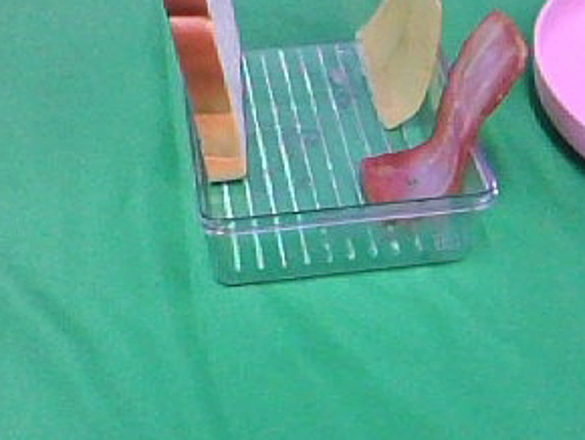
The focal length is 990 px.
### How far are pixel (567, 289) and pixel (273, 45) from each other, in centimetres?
I'd say 22.6 centimetres.

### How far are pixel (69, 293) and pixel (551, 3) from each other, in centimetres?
I'd say 31.2 centimetres.

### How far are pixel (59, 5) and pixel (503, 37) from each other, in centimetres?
I'd say 28.6 centimetres.

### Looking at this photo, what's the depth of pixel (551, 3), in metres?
About 0.566 metres.

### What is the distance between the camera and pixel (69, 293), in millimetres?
About 458 millimetres.

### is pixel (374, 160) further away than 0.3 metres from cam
yes

